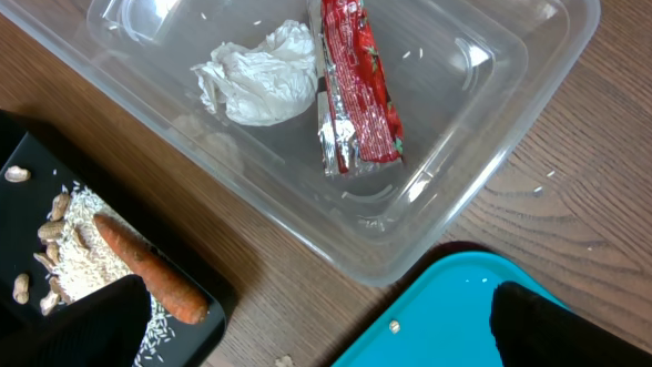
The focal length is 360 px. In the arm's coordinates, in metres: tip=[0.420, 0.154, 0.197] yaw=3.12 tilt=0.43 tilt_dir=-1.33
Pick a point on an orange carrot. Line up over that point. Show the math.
Orange carrot: at (181, 298)
Spot straight below the gripper: (348, 201)
Offset right in the picture ~ -0.131 m
Offset up in the picture ~ -0.081 m
Picture right, in the arm's axes = (cos(yaw), sin(yaw)) = (cos(3.12), sin(3.12)) = (-1.000, 0.022)
Picture up, in the arm's axes = (-sin(yaw), cos(yaw)) = (-0.022, -1.000)
Move = offset right * picture right + offset up * picture up = -0.131 * (-1.000, 0.022) + (-0.081) * (-0.022, -1.000) = (0.133, 0.078) m
Goal = tip + move = (0.420, 0.154) + (0.133, 0.078) = (0.553, 0.232) m
Length of the move = sqrt(0.133**2 + 0.078**2) = 0.154 m
Lined up before moving (within 0.02 m)? 0.154 >= 0.02, so no
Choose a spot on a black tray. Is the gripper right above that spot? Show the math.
Black tray: at (11, 140)
Spot straight below the gripper: (348, 201)
Offset right in the picture ~ -0.306 m
Offset up in the picture ~ 0.046 m
Picture right, in the arm's axes = (cos(yaw), sin(yaw)) = (cos(3.12), sin(3.12)) = (-1.000, 0.022)
Picture up, in the arm's axes = (-sin(yaw), cos(yaw)) = (-0.022, -1.000)
Move = offset right * picture right + offset up * picture up = -0.306 * (-1.000, 0.022) + 0.046 * (-0.022, -1.000) = (0.305, -0.053) m
Goal = tip + move = (0.420, 0.154) + (0.305, -0.053) = (0.725, 0.101) m
Length of the move = sqrt(0.305**2 + (-0.053)**2) = 0.310 m
Lined up (within 0.02 m)? 0.310 >= 0.02, so no
